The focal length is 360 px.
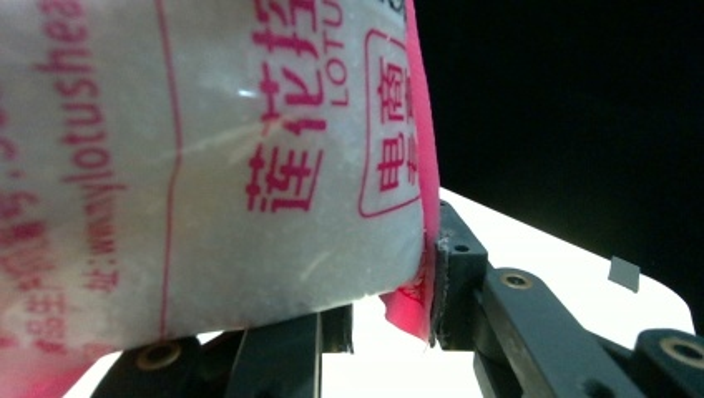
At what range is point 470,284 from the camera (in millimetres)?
77

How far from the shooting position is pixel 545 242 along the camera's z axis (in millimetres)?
303
